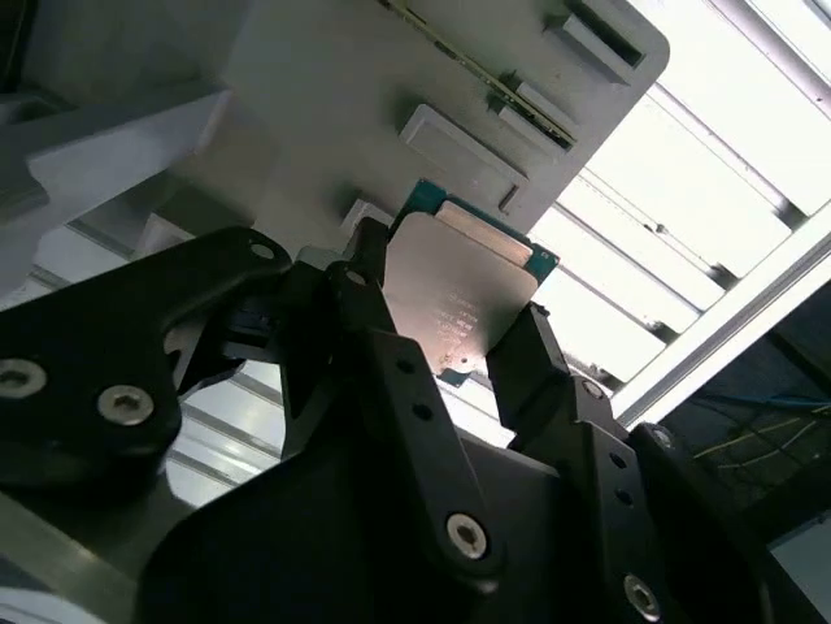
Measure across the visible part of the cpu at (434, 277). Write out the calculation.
True size ≈ 4.1 cm
Endpoints: (387, 248), (510, 325)
Size in the image = √((510 − 387)² + (325 − 248)²) = 145 px
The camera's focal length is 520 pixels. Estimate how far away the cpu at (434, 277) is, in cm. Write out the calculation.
Depth = focal length × true size / size in the image = 520 × 4.1 / 145 = 14.7 cm
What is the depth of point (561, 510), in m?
0.082
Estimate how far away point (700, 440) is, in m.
1.357
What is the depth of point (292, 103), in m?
0.214
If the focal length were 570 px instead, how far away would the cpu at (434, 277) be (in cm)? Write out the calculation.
Depth = focal length × true size / size in the image = 570 × 4.1 / 145 = 16.1 cm
